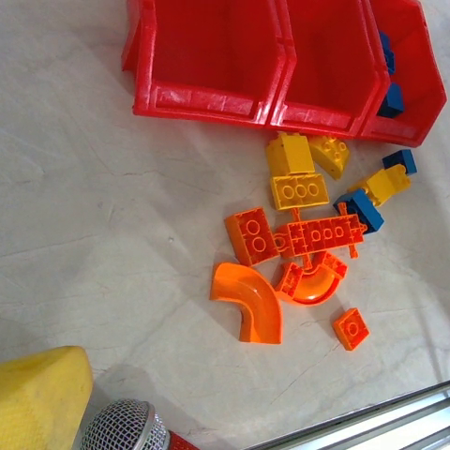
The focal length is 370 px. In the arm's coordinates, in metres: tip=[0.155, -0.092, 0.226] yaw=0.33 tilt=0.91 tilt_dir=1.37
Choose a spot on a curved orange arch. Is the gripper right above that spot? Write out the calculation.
Curved orange arch: pixel (239, 285)
Where the gripper would land: (111, 347)
Gap right in the picture ≈ 0.097 m
Gap up in the picture ≈ 0.049 m
Picture right, in the arm's axes = (cos(yaw), sin(yaw)) = (cos(0.33), sin(0.33)) = (0.946, 0.324)
Picture up, in the arm's axes = (-sin(yaw), cos(yaw)) = (-0.324, 0.946)
Move = gap right × picture right + gap up × picture up = 0.097 × (0.946, 0.324) + 0.049 × (-0.324, 0.946) = (0.076, 0.078) m
Goal = tip + move = (0.155, -0.092) + (0.076, 0.078) = (0.231, -0.014) m
Distance to move = √(0.076² + 0.078²) = 0.109 m
Lined up (within 0.02 m)? 0.109 ≥ 0.02, so no
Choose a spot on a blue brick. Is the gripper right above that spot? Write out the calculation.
Blue brick: pixel (360, 205)
Where the gripper would land: (111, 347)
Gap right in the picture ≈ 0.229 m
Gap up in the picture ≈ 0.139 m
Picture right, in the arm's axes = (cos(yaw), sin(yaw)) = (cos(0.33), sin(0.33)) = (0.946, 0.324)
Picture up, in the arm's axes = (-sin(yaw), cos(yaw)) = (-0.324, 0.946)
Move = gap right × picture right + gap up × picture up = 0.229 × (0.946, 0.324) + 0.139 × (-0.324, 0.946) = (0.172, 0.206) m
Goal = tip + move = (0.155, -0.092) + (0.172, 0.206) = (0.327, 0.114) m
Distance to move = √(0.172² + 0.206²) = 0.268 m
Lined up (within 0.02 m)? 0.268 ≥ 0.02, so no
